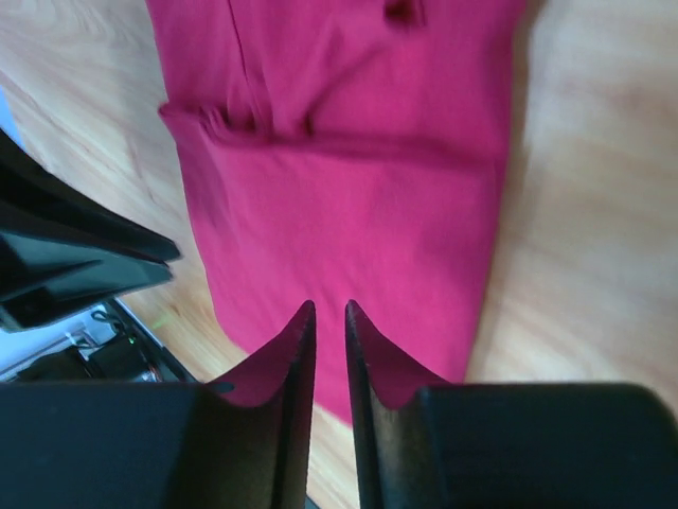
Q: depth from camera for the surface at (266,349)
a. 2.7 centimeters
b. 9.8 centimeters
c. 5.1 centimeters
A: b.
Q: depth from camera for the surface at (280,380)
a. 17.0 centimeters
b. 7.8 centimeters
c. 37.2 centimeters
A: b.
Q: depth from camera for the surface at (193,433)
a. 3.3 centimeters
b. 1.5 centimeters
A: a.
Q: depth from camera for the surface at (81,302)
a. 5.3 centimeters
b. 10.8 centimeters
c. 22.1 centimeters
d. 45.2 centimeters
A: c.
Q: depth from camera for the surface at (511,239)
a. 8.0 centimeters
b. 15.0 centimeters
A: b.
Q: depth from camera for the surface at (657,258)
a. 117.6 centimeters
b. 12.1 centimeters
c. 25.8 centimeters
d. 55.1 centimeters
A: b.
